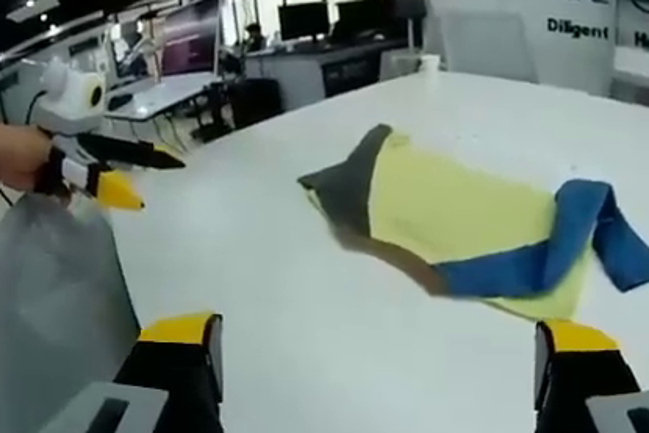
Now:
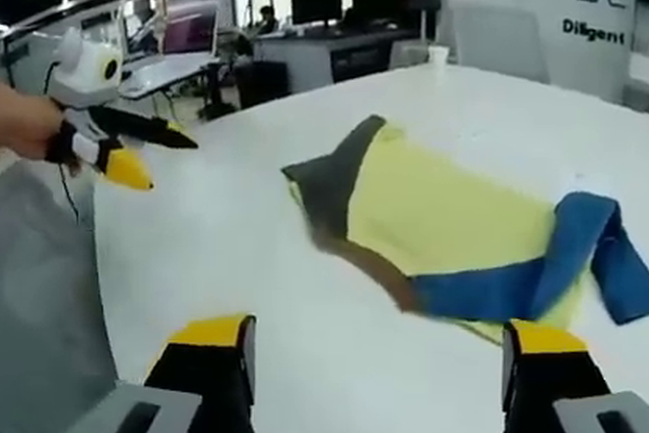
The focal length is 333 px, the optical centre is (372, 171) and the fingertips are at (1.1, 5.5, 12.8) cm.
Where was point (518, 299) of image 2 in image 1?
[531, 276]
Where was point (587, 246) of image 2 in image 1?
[587, 227]
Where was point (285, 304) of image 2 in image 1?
[314, 299]
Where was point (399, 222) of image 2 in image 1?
[417, 219]
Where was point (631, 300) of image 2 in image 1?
[631, 270]
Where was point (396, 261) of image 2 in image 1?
[419, 252]
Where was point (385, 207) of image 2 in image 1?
[402, 206]
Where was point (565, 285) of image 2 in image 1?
[571, 261]
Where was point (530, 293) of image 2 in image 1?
[541, 270]
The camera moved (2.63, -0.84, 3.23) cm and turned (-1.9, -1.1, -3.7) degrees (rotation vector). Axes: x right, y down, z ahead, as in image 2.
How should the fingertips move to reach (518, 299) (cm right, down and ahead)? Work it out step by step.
Match in image 1: (531, 276)
Lens distortion: large, but it mostly cancels out here
With the camera's turn undone = (531, 276) rotated by (1.9, 1.1, 3.7) degrees = (530, 275)
Disparity in y = 275 − 299 = -24 px
Pixels from centre = 275 − 171 = 104 px
Depth = (focal length × move down − pixels from centre × move ahead) / disparity = (333 × (-0.84) − 104 × 3.23) / (-24) = (-279.72 − 335.92) / (-24) = -615.64 / (-24) = 25.7 cm
Right of the camera ≈ 12.8 cm
Down from the camera ≈ 11.2 cm
From the fingertips = (right, down, depth) − fingertips = (12.8, 11.2, 25.7) − (1.1, 5.5, 12.8) = (11.7, 5.7, 12.9) cm
If I closed now, would that point be between the fingertips? no
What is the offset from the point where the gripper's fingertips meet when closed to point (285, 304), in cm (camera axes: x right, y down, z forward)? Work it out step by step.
Match in image 1: (314, 299)
Lens distortion: too large to triangulate
Estimated depth ≈ 27.1 cm
Right of the camera ≈ -7.7 cm
Down from the camera ≈ 11.7 cm
From the fingertips = (right, down, depth) − fingertips = (-7.7, 11.7, 27.1) − (1.1, 5.5, 12.8) = (-8.8, 6.2, 14.3) cm
If I closed now, would that point be between the fingertips? no
